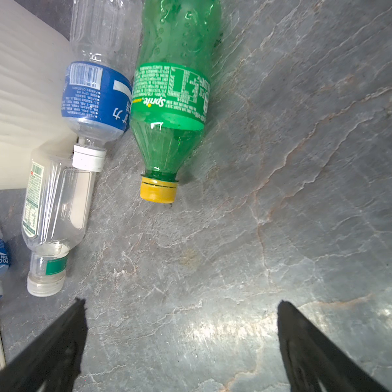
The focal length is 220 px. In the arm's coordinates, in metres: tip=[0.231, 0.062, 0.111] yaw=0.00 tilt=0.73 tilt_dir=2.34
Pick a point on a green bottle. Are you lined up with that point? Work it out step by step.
Green bottle: pixel (169, 101)
Where the gripper would land if it went straight down: (243, 257)
Error right in the picture ≈ -0.033 m
Error up in the picture ≈ 0.109 m
Picture right, in the arm's axes = (cos(yaw), sin(yaw)) = (cos(0.00), sin(0.00)) = (1.000, 0.000)
Picture up, in the arm's axes = (-sin(yaw), cos(yaw)) = (0.000, 1.000)
Move = error right * picture right + error up * picture up = -0.033 * (1.000, 0.000) + 0.109 * (0.000, 1.000) = (-0.033, 0.109) m
New position = tip + move = (0.231, 0.062) + (-0.033, 0.109) = (0.198, 0.171) m
Distance to move = sqrt((-0.033)^2 + 0.109^2) = 0.114 m
Lined up (within 0.02 m)? 0.114 >= 0.02, so no
